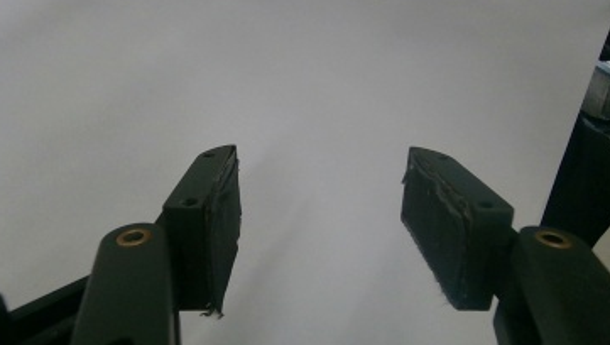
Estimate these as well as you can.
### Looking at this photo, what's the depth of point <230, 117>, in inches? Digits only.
7.6

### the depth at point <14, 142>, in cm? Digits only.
16.1

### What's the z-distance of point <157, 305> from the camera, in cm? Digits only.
6.0

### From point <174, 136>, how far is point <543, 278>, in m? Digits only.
0.163

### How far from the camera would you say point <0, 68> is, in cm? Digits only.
17.4

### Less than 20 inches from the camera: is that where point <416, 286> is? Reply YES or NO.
YES.

